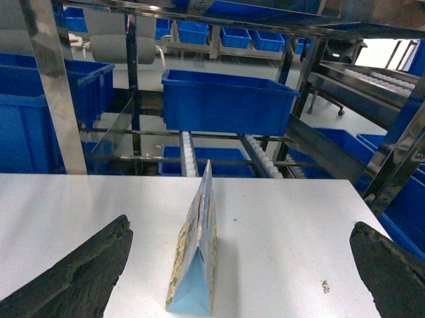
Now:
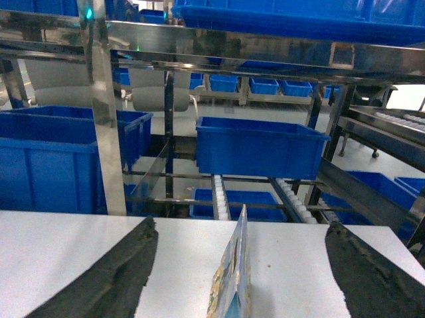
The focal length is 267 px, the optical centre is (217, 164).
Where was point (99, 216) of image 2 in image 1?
[56, 175]
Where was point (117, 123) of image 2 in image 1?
[66, 74]
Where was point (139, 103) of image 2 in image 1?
[99, 53]
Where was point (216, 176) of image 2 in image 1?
[184, 133]
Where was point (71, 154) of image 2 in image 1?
[17, 107]
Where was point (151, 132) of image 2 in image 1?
[114, 86]
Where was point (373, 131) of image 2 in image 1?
[341, 87]
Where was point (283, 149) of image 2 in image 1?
[253, 105]
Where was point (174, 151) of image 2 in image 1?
[140, 107]
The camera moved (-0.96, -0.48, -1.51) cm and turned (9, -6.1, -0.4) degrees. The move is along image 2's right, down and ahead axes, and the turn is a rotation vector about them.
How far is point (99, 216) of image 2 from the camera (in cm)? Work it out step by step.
In image 1: (56, 175)
Lens distortion: small
With the camera's turn undone = (56, 175) rotated by (-9, 6.1, 0.4) degrees = (90, 215)
Shift in x = 90 - 99 = -9 px, too small to triangulate
Depth ≈ 50.8 cm
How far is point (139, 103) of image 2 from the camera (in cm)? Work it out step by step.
In image 1: (99, 53)
Lens distortion: small
With the camera's turn undone = (99, 53) rotated by (-9, 6.1, 0.4) degrees = (137, 102)
Shift in x = 137 - 139 = -2 px, too small to triangulate
Depth ≈ 168.7 cm
